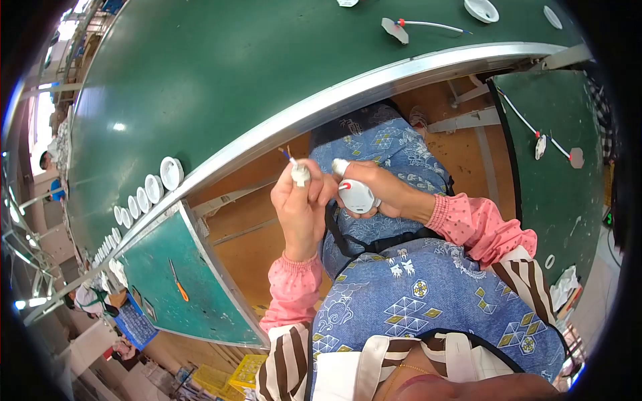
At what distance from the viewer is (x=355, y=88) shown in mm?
249

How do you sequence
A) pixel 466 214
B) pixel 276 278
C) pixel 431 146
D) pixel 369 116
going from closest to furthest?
pixel 466 214 < pixel 276 278 < pixel 369 116 < pixel 431 146

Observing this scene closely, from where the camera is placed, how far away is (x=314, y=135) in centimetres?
51.0

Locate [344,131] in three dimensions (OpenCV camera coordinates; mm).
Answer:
(74, -188, 506)

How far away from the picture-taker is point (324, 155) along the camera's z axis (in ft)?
1.634

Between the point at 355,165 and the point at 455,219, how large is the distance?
17.3 cm

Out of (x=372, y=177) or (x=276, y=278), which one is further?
(x=276, y=278)

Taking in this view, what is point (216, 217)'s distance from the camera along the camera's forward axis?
1228mm

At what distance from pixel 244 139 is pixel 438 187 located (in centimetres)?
39.0

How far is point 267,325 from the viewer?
33.4 cm

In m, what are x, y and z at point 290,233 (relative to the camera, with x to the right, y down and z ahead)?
(-0.033, 0.038, 0.265)

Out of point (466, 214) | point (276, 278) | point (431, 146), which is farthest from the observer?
point (431, 146)

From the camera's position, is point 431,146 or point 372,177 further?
point 431,146

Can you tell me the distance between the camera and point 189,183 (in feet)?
1.190

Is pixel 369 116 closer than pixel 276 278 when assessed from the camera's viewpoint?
No

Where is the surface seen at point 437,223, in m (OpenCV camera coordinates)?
(0.189, 0.030, 0.277)

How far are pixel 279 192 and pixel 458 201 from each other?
0.263 m

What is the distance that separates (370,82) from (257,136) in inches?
7.55

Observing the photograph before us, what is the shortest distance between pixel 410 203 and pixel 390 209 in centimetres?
3.7

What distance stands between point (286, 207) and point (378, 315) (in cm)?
17.4

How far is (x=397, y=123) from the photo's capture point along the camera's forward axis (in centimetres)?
47.1

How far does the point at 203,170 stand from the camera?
34.4 centimetres

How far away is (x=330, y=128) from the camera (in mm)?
505
